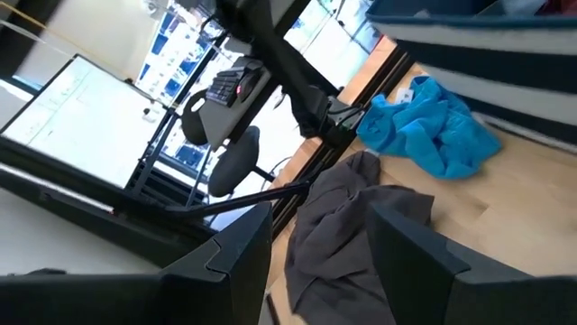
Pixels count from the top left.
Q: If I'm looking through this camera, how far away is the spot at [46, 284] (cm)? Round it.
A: 3
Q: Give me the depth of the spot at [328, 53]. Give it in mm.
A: 3045
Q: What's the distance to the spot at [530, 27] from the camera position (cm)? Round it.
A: 19
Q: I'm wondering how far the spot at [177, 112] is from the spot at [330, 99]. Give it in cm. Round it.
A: 260
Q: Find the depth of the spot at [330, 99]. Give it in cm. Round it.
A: 82
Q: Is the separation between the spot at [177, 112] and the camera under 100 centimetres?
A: nope
